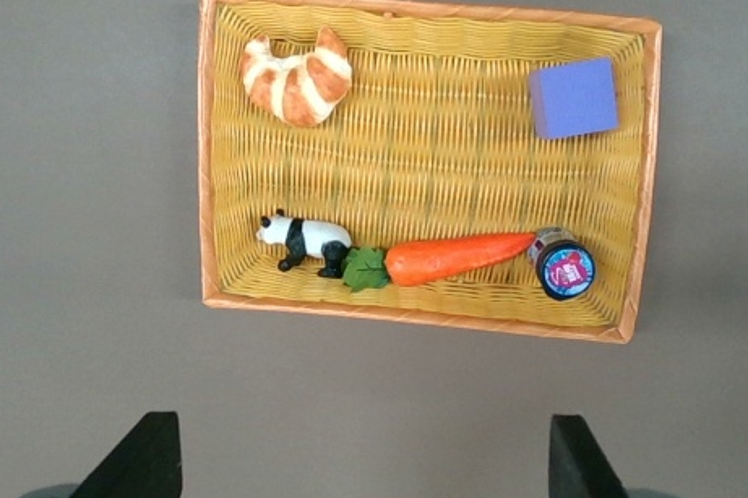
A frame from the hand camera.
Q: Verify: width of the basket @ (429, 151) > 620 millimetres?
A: no
